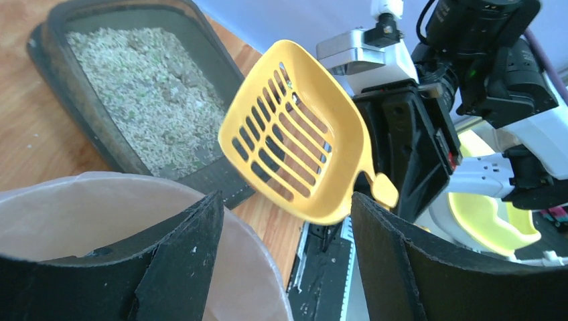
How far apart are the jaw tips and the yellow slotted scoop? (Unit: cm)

6.8

